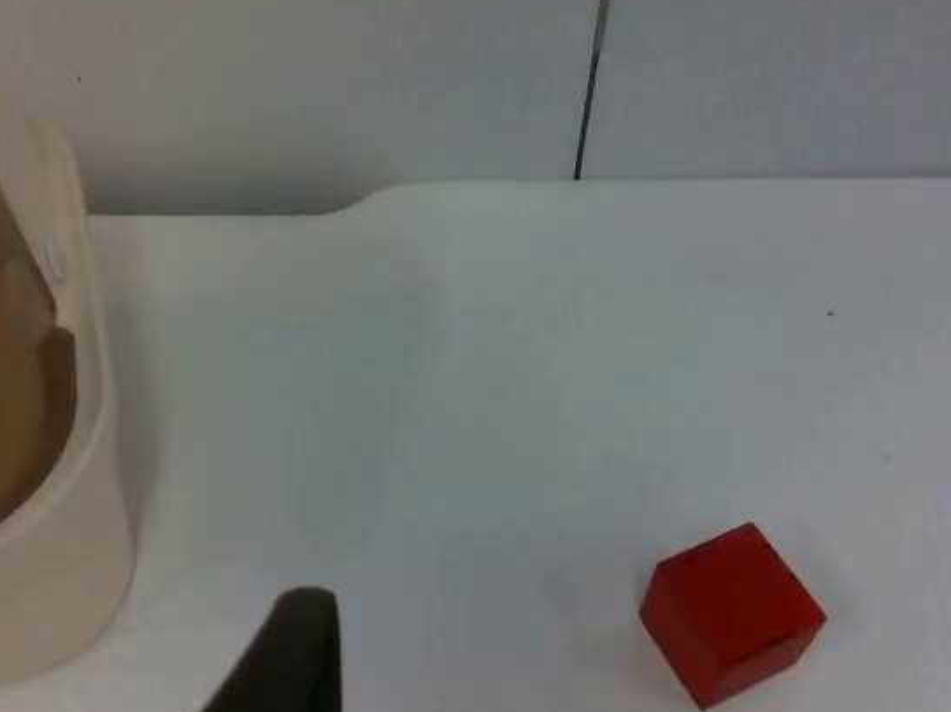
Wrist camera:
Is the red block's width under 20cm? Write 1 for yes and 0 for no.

1

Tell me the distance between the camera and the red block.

43.8cm

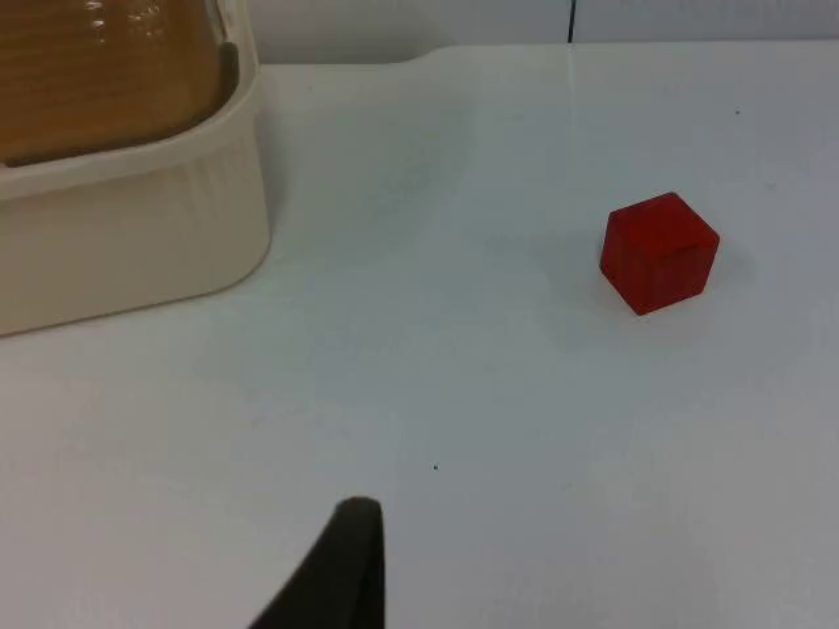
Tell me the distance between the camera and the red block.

49.1cm

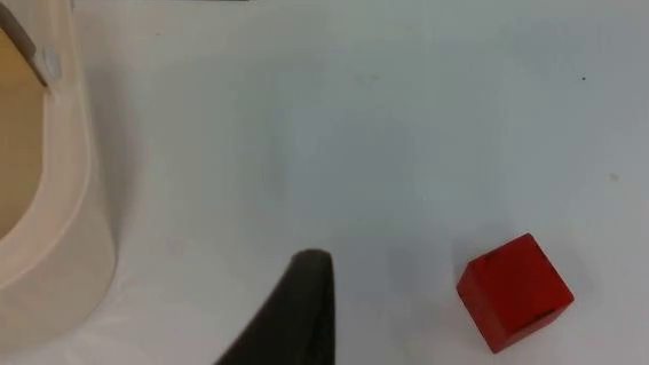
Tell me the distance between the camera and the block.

44.1cm

